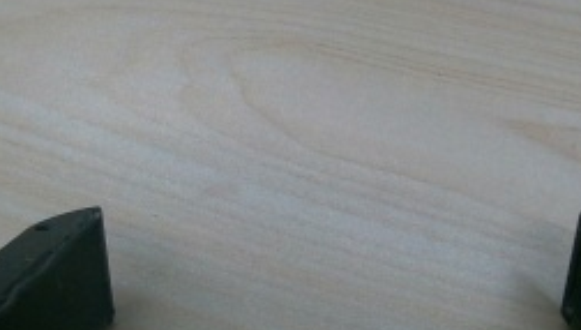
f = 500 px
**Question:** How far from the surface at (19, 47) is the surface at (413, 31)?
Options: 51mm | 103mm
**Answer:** 103mm

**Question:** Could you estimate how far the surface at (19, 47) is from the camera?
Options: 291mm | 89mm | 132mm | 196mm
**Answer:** 132mm

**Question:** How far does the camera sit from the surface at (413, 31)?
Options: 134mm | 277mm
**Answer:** 134mm

